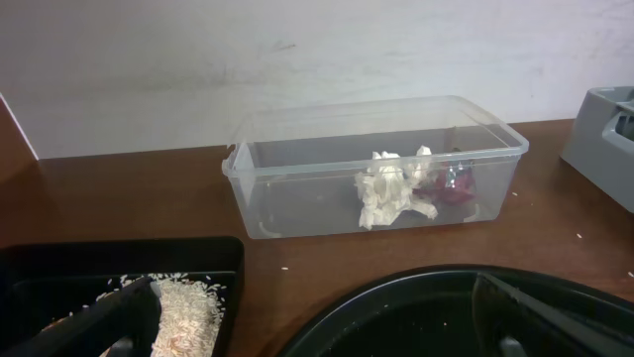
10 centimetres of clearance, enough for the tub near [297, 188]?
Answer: no
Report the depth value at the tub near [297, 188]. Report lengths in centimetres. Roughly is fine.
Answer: 32 centimetres
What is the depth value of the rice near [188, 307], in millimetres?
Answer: 282 millimetres
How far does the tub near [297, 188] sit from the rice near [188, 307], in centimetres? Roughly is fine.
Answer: 15 centimetres
